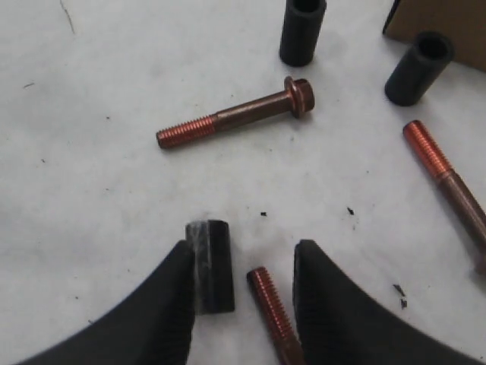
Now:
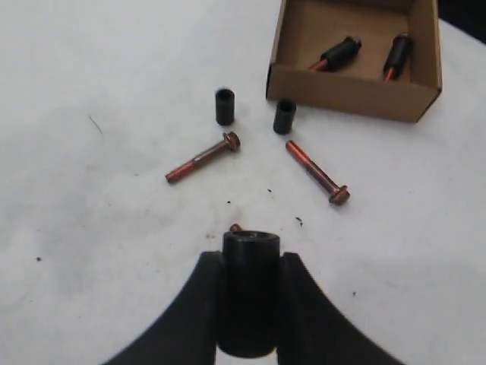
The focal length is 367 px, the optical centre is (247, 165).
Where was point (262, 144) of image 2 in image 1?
[357, 116]
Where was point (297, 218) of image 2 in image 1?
[396, 287]
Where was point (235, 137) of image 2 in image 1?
[308, 91]
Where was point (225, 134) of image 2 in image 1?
[290, 81]
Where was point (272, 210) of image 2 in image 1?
[347, 252]
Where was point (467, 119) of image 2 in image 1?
out of view
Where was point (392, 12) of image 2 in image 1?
out of view
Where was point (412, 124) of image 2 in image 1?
out of view
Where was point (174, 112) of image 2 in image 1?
[207, 22]
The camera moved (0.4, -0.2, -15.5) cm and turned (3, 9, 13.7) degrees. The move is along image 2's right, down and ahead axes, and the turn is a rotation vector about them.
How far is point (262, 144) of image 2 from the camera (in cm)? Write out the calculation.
In image 1: (357, 116)
Lens distortion: small
Without the rotation = (357, 116) rotated by (-3, -9, -13.7) degrees = (285, 120)
Shift in y = 120 - 144 = -24 px
Pixels from centre = 120 - 165 = -45 px
Depth = (focal length * move down - pixels from centre * move ahead) / shift = (367 * (-0.2) - (-45) * (-15.5)) / (-24) = (-73.4 - 697.5) / (-24) = -770.9 / (-24) = 32.1 cm
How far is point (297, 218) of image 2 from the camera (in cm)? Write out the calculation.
In image 1: (396, 287)
Lens distortion: small
Without the rotation = (396, 287) rotated by (-3, -9, -13.7) degrees = (360, 270)
Shift in x = 360 - 297 = 63 px
Pixels from centre = 360 - 247 = 113 px
Depth = (focal length * move right - pixels from centre * move ahead) / shift = (367 * 0.4 - 113 * (-15.5)) / 63 = (146.8 - (-1751.5)) / 63 = 1898.3 / 63 = 30.1 cm
